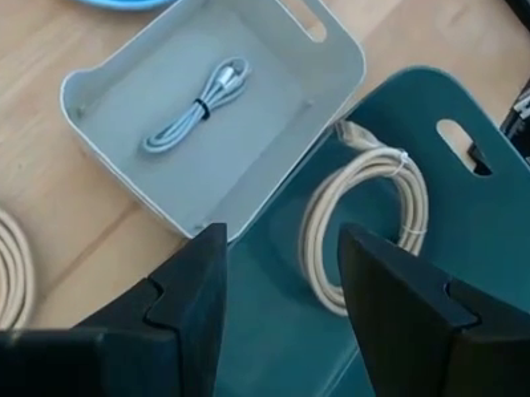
1. Locate a teal bin and estimate the distance from the camera (millimetres). Don't guess: give "none" if it isn't shown.
x=504, y=205, 342 millimetres
